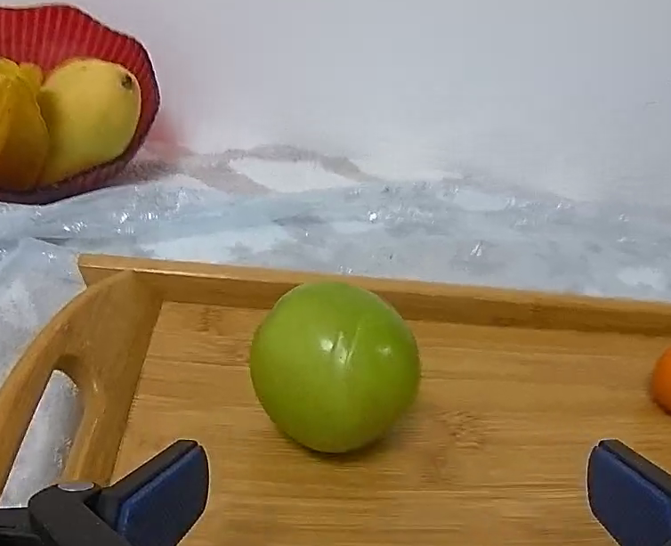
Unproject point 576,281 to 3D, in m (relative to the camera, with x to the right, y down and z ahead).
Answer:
(0.157, 0.005, 0.415)

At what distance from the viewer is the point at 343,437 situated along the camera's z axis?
22.2cm

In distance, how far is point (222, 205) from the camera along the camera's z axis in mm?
425

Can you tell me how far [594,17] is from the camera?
58.7 cm

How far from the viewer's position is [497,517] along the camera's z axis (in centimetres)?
22.2

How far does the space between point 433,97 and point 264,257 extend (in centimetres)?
31.7

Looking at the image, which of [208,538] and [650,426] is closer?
[208,538]

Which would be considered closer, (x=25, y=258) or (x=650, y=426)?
(x=650, y=426)

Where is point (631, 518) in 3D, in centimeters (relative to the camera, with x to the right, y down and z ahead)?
(5.6, 4.8, 11.3)

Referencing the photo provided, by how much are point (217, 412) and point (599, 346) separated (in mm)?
196

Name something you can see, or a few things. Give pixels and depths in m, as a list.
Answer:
- mango [91,118]: 0.426 m
- green apple [333,378]: 0.216 m
- red bowl [51,33]: 0.522 m
- wooden tray [478,527]: 0.217 m

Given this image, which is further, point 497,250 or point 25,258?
point 497,250

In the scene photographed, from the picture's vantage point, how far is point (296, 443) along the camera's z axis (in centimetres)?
23.4

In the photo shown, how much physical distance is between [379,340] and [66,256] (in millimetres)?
210

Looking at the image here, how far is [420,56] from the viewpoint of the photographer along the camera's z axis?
0.61 m

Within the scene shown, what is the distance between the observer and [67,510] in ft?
0.29

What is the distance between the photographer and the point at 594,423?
0.27 m

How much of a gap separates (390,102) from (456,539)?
0.49 m
